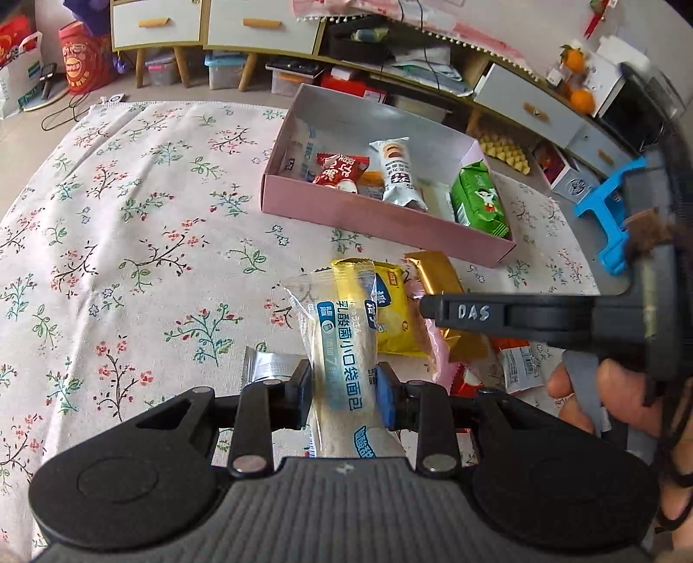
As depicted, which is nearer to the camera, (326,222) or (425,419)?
(425,419)

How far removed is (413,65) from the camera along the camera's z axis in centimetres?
79.8

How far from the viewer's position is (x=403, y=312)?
23.1 cm

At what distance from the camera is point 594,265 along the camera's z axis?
3.096ft

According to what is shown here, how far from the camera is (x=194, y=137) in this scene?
0.295 m

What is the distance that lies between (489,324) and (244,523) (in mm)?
112

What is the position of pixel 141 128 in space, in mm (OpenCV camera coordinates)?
(-240, -196, 290)

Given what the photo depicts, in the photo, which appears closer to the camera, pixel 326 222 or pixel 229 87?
pixel 326 222

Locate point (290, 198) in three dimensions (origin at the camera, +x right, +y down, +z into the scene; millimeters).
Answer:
(-43, -77, 251)

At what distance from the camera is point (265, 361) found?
196 millimetres

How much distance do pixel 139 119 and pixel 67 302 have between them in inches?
10.05

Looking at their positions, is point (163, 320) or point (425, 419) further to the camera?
point (163, 320)

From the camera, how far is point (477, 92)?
0.829m

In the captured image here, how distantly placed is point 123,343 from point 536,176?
1444 millimetres

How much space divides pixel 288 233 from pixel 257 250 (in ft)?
0.103

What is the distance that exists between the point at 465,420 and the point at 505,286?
0.839 ft

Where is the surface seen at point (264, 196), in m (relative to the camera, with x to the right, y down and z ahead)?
(-0.064, -0.080, 0.250)

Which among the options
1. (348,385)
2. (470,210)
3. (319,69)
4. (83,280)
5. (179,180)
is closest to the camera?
(348,385)

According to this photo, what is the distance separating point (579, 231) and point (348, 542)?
1393mm

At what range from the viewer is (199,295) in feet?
0.706

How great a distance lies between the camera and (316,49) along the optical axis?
30.30 inches

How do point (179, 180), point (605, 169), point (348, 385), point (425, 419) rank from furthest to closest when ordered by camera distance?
1. point (605, 169)
2. point (179, 180)
3. point (348, 385)
4. point (425, 419)

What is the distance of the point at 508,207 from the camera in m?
0.382
